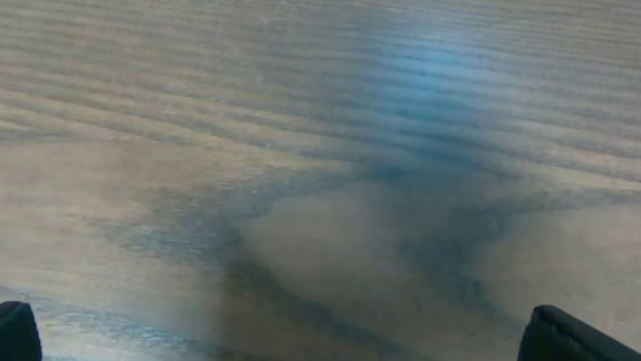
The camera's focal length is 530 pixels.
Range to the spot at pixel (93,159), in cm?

20.8 cm

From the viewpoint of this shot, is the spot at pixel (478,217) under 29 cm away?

yes

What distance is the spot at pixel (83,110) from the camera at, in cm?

21.5 cm

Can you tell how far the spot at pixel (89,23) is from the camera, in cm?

23.1 cm

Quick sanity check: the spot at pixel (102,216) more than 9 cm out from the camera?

yes

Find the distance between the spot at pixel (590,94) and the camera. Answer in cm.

23.0 cm

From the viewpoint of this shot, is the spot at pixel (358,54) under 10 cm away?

no

